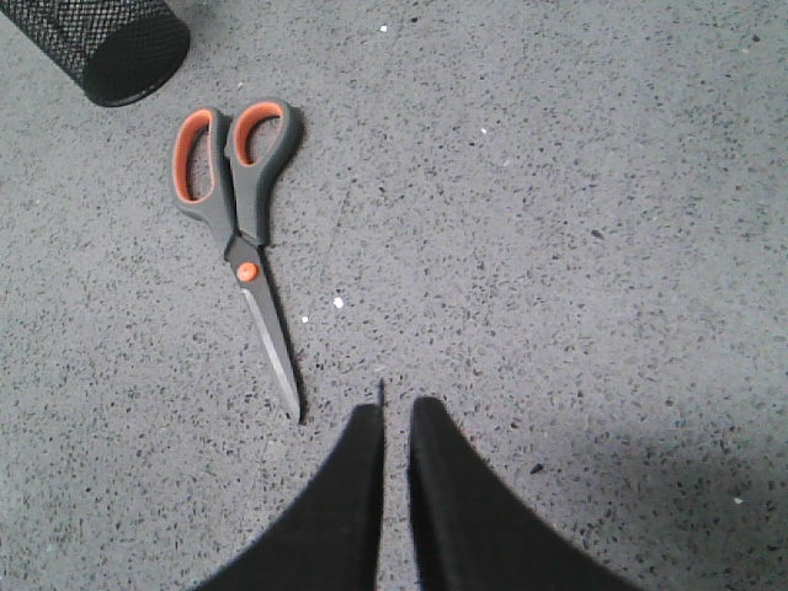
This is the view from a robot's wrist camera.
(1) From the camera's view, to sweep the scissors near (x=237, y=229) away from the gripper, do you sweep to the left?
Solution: yes
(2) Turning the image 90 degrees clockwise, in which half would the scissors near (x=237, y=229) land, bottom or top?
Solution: top
